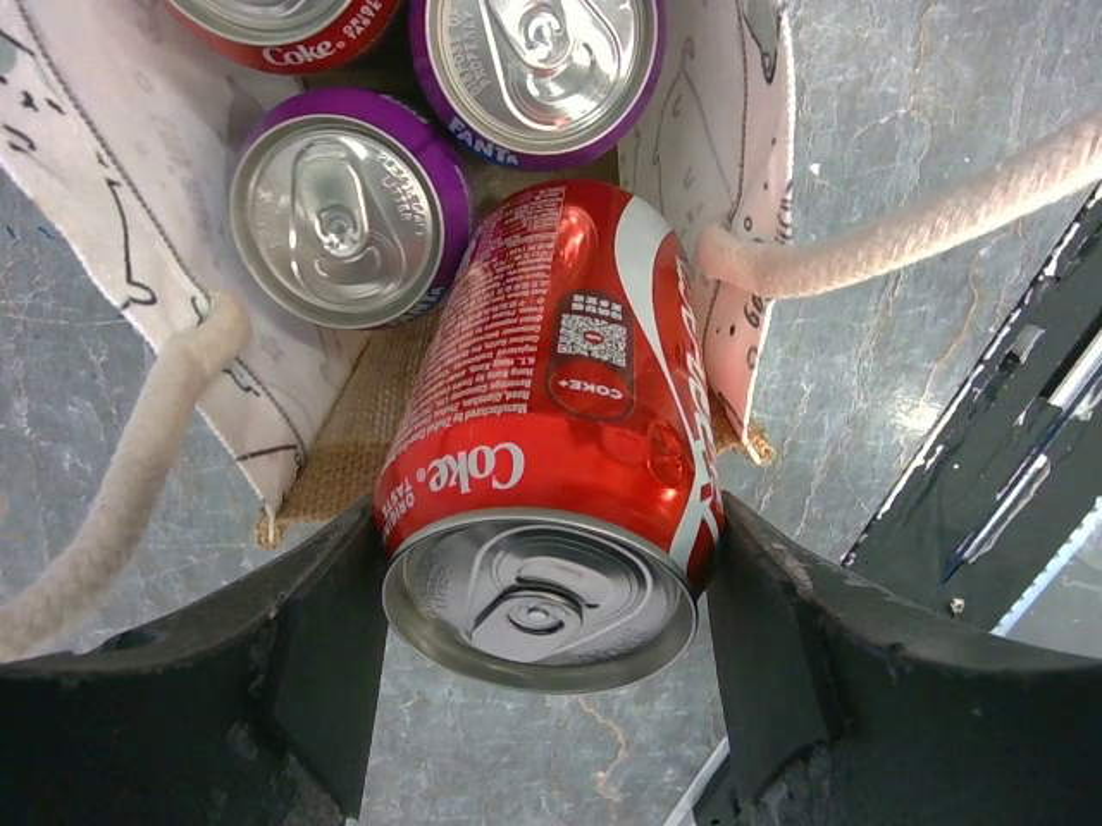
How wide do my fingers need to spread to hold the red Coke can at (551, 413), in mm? approximately 58 millimeters
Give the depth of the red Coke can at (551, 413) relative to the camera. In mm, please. approximately 104 millimeters
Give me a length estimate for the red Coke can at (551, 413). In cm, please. approximately 11.0 centimeters
